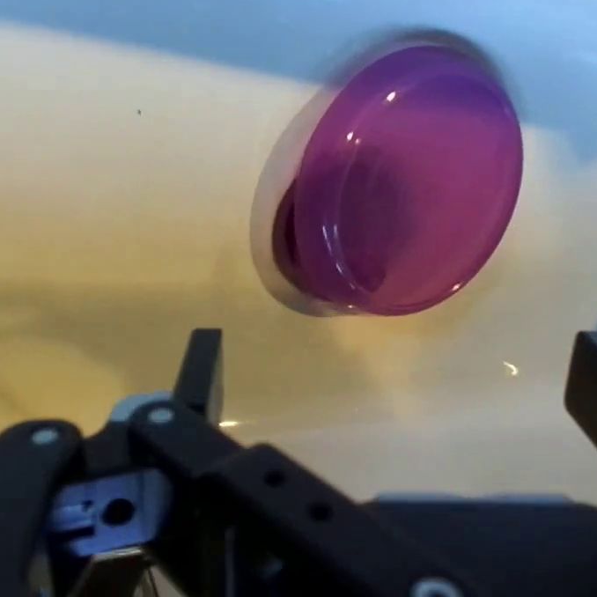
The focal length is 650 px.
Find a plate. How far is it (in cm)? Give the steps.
Position in the image: (425, 184)
Edges: (351, 310), (464, 55)
Span in pixels = √((464 - 351)² + (310 - 55)²) = 279 px
Real span ≈ 17.7 cm
Depth = focal length · real span / span in pixels = 650 · 17.7 / 279 = 41.2 cm
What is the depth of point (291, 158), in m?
0.407
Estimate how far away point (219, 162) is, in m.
0.388
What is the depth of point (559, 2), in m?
0.423
